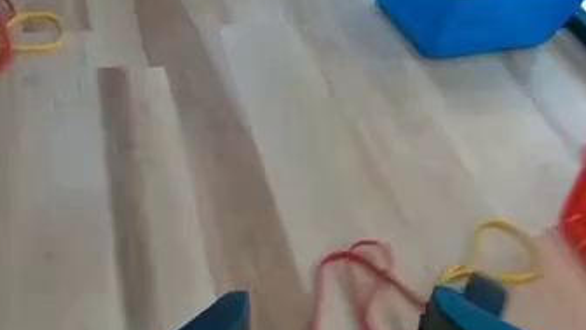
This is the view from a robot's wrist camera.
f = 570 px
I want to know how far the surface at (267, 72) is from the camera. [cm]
39.9 cm
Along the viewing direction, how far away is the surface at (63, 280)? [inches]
10.2 in
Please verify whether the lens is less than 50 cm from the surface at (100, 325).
yes
